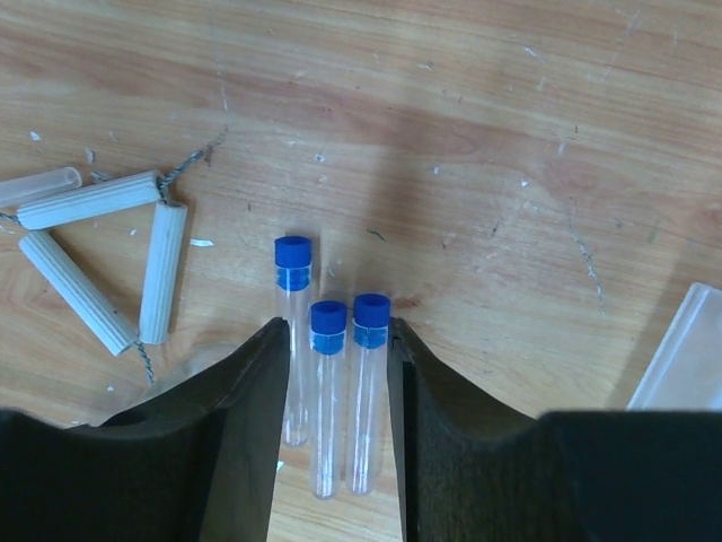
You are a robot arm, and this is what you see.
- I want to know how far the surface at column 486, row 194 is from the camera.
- 16.3 centimeters.
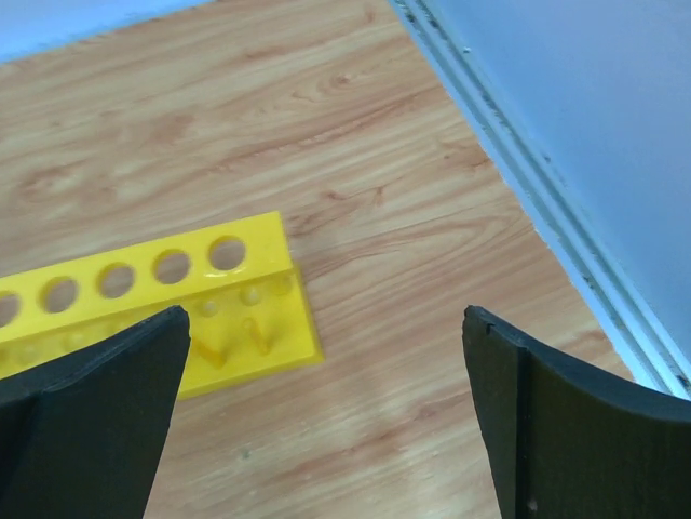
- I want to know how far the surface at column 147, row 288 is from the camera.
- 25.6 centimeters.
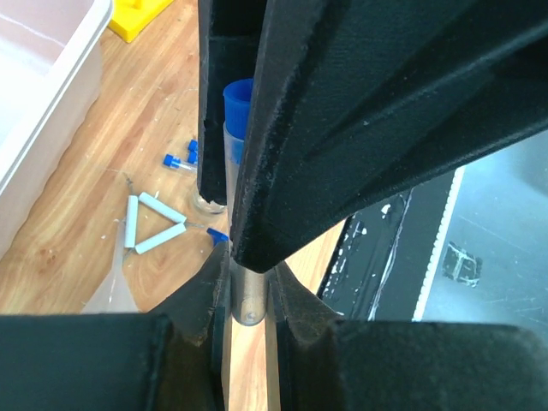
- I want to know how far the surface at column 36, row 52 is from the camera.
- 37.6 centimeters.
